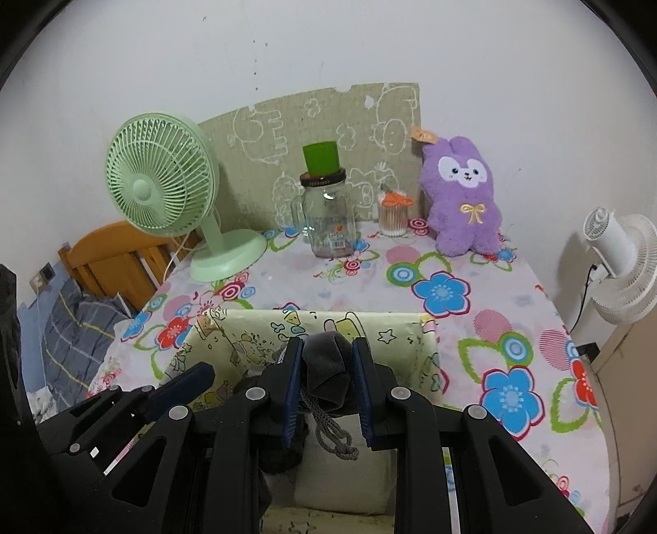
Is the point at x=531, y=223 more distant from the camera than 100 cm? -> no
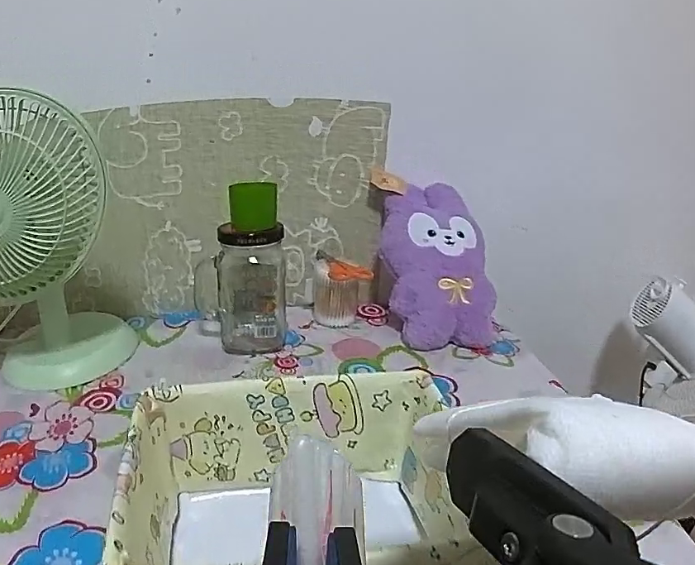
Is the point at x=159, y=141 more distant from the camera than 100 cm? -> no
